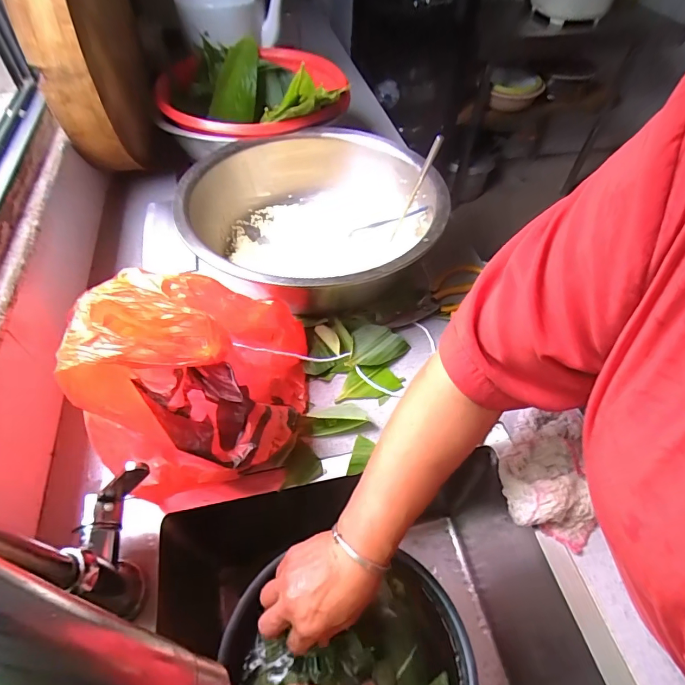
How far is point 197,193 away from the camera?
2.124 feet

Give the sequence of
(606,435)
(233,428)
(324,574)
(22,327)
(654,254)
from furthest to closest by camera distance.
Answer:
1. (22,327)
2. (233,428)
3. (324,574)
4. (606,435)
5. (654,254)

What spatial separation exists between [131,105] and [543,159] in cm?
206.1

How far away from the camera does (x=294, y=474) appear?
453 millimetres

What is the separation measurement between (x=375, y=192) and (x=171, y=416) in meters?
0.48

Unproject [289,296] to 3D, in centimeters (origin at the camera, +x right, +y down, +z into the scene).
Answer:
(-6.6, -5.8, 53.6)

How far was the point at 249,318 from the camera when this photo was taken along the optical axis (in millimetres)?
463

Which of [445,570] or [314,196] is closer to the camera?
[445,570]

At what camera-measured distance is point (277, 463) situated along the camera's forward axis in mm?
457

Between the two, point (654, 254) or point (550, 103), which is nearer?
point (654, 254)

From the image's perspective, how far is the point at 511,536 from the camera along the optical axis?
60.7 cm

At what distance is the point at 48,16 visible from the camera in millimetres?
492

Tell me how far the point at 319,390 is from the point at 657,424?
1.154 ft

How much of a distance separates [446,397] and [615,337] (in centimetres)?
14.0

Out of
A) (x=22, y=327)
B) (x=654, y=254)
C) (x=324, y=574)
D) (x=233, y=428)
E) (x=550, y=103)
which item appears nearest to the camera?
(x=654, y=254)

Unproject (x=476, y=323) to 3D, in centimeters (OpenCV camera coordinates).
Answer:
(10.7, -1.5, 34.3)

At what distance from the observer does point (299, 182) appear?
706 millimetres

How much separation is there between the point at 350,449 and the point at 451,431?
146 mm

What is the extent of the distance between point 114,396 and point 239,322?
14.0cm

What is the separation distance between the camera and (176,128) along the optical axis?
680mm

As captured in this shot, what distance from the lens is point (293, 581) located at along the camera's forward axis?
0.38 metres

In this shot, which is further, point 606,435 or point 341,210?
point 341,210

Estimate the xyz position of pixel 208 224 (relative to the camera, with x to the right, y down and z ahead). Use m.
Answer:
(-0.212, -0.187, 0.678)
